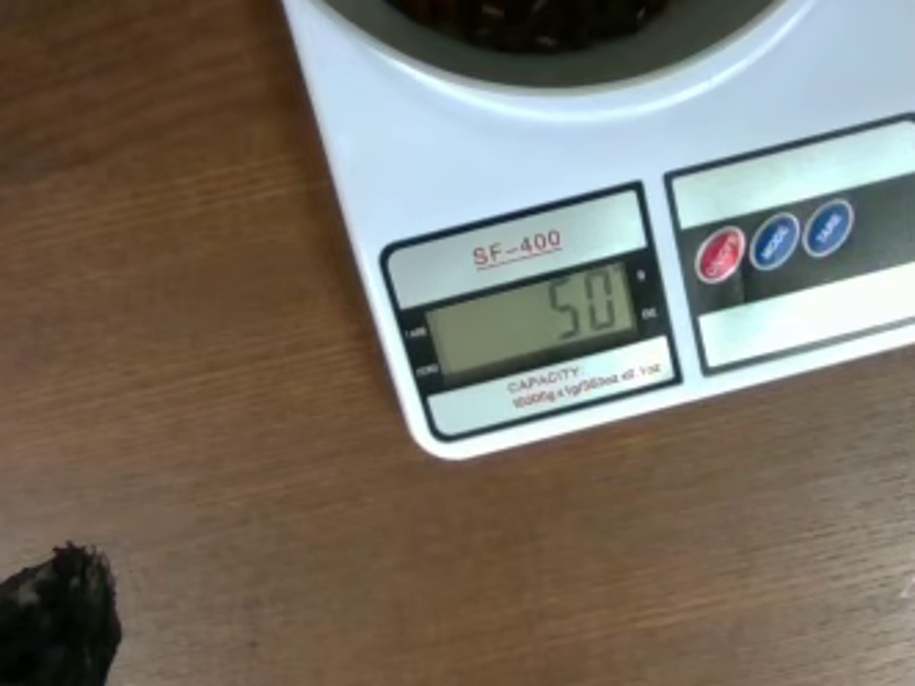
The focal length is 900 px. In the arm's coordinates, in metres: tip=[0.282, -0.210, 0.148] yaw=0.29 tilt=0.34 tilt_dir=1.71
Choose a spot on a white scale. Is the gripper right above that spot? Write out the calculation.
White scale: pixel (643, 252)
Going straight down, the gripper lands at: (517, 363)
Gap right in the image: about 0.032 m
Gap up in the image: about 0.030 m
Image right, in the arm's axes = (cos(yaw), sin(yaw)) = (cos(0.29), sin(0.29)) = (0.958, 0.286)
Image up, in the arm's axes = (-sin(yaw), cos(yaw)) = (-0.286, 0.958)
Move = gap right * image right + gap up * image up = 0.032 * (0.958, 0.286) + 0.030 * (-0.286, 0.958) = (0.022, 0.038) m
Goal = tip + move = (0.282, -0.210) + (0.022, 0.038) = (0.304, -0.172) m
Distance to move = sqrt(0.022^2 + 0.038^2) = 0.044 m
Lined up (within 0.02 m)? 0.044 >= 0.02, so no
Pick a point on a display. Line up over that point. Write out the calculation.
Display: pixel (569, 309)
Going straight down, the gripper lands at: (517, 363)
Gap right in the image: about 0.013 m
Gap up in the image: about 0.015 m
Image right, in the arm's axes = (cos(yaw), sin(yaw)) = (cos(0.29), sin(0.29)) = (0.958, 0.286)
Image up, in the arm's axes = (-sin(yaw), cos(yaw)) = (-0.286, 0.958)
Move = gap right * image right + gap up * image up = 0.013 * (0.958, 0.286) + 0.015 * (-0.286, 0.958) = (0.008, 0.018) m
Goal = tip + move = (0.282, -0.210) + (0.008, 0.018) = (0.290, -0.192) m
Distance to move = sqrt(0.008^2 + 0.018^2) = 0.01970 m
Lined up to begin with (within 0.02 m)? 0.01970 < 0.02, so yes
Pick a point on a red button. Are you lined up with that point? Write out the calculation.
Red button: pixel (723, 252)
Going straight down, the gripper lands at: (517, 363)
Gap right in the image: about 0.053 m
Gap up in the image: about 0.030 m
Image right, in the arm's axes = (cos(yaw), sin(yaw)) = (cos(0.29), sin(0.29)) = (0.958, 0.286)
Image up, in the arm's axes = (-sin(yaw), cos(yaw)) = (-0.286, 0.958)
Move = gap right * image right + gap up * image up = 0.053 * (0.958, 0.286) + 0.030 * (-0.286, 0.958) = (0.042, 0.044) m
Goal = tip + move = (0.282, -0.210) + (0.042, 0.044) = (0.324, -0.166) m
Distance to move = sqrt(0.042^2 + 0.044^2) = 0.061 m
Lined up (within 0.02 m)? 0.061 >= 0.02, so no
